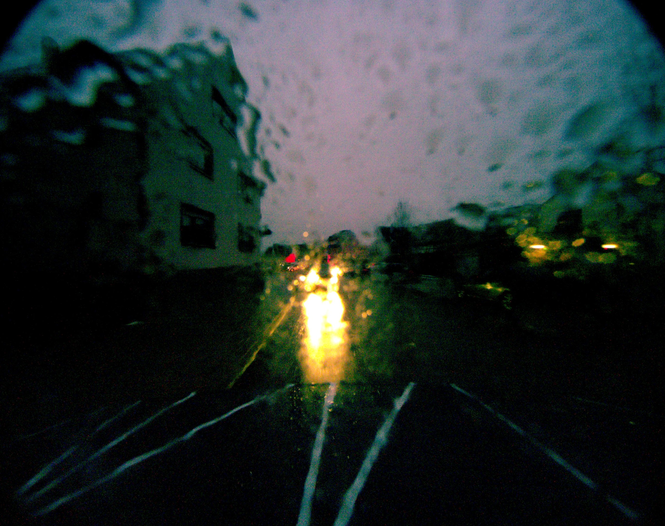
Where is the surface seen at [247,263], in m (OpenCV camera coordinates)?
(-4.67, -0.12, 12.60)

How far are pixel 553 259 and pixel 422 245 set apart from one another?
39660mm

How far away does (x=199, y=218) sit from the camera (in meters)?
8.79

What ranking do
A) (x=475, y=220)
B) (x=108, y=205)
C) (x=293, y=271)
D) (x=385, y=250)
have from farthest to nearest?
(x=385, y=250), (x=475, y=220), (x=293, y=271), (x=108, y=205)

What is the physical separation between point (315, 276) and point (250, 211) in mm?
5508

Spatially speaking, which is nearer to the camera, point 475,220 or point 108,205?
point 108,205

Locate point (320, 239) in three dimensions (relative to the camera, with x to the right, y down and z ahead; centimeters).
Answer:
(-264, -497, 4493)

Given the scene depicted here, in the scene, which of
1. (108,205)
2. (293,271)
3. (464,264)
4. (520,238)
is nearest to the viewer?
(108,205)

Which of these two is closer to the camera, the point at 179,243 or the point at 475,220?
the point at 179,243

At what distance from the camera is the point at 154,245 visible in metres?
6.65

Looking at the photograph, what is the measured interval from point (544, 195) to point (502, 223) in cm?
1346

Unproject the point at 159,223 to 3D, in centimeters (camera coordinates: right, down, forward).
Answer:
(-509, -123, 680)

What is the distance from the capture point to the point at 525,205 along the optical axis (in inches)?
1551

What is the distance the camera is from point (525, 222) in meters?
38.1

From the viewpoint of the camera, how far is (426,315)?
7.55 meters

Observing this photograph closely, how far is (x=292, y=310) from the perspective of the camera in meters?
8.70

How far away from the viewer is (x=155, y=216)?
670 cm

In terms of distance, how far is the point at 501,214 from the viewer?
4341 cm

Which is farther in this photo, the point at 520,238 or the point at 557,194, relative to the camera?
the point at 557,194

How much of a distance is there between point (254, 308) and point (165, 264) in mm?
3143

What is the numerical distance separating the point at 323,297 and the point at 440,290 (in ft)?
23.2

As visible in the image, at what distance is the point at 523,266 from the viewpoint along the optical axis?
11.8 meters

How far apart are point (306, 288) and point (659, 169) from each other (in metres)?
15.4
